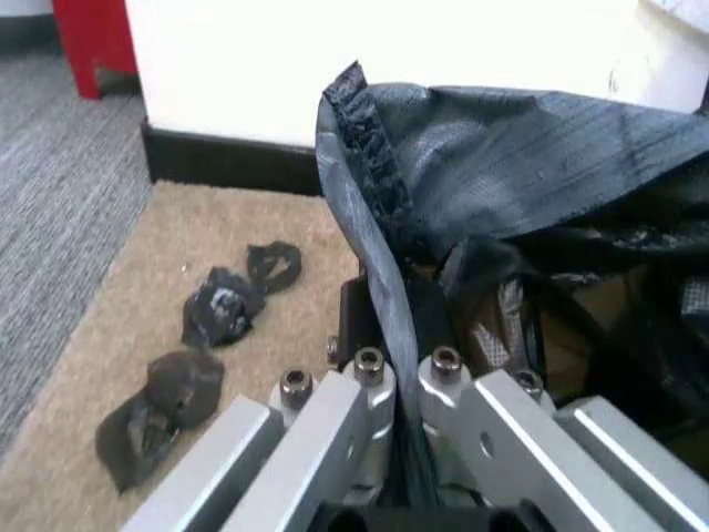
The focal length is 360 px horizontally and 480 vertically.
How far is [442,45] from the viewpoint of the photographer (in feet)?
1.31

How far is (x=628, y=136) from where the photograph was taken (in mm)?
130

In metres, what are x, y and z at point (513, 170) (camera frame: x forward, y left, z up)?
(0.146, -0.065, 0.030)

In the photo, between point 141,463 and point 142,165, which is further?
point 142,165

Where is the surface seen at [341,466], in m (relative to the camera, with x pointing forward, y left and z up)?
(0.077, 0.002, -0.032)

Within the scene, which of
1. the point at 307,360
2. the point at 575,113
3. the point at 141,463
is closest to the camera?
the point at 575,113

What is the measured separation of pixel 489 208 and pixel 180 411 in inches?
10.41

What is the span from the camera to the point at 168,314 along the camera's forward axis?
0.35 metres

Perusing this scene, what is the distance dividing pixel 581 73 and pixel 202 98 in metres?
0.44

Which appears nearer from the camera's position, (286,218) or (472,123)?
(472,123)

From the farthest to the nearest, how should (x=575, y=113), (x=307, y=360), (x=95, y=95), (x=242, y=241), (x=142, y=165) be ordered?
(x=95, y=95), (x=142, y=165), (x=242, y=241), (x=307, y=360), (x=575, y=113)

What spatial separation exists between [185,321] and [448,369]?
0.31 m

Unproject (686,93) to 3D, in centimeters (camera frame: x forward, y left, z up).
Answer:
(42.0, -39.1, 15.3)

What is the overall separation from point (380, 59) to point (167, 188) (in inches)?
11.57

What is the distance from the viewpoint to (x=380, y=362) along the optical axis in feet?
0.31

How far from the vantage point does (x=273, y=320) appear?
1.189 feet

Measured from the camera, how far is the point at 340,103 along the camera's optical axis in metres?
0.14

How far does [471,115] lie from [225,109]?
0.37 metres

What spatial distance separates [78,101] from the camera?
57.6 cm

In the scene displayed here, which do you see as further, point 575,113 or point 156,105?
point 156,105

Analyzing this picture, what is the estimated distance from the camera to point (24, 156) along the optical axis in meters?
0.47

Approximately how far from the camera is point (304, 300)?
383mm

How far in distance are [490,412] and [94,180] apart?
0.54 meters
